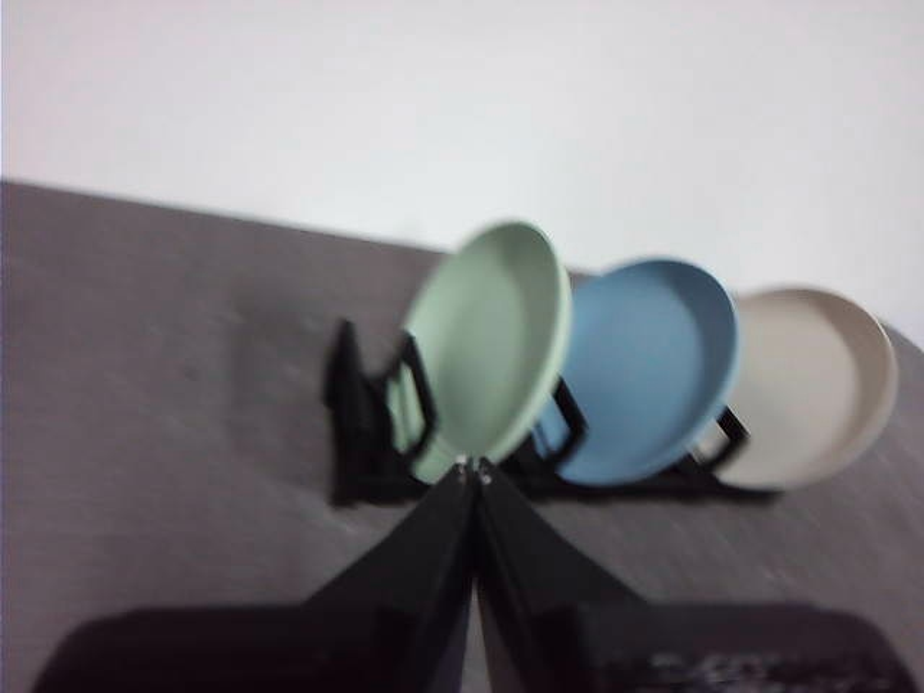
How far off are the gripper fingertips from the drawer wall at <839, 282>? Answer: not in view
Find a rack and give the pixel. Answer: <363, 435>
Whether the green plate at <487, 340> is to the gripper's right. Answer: yes
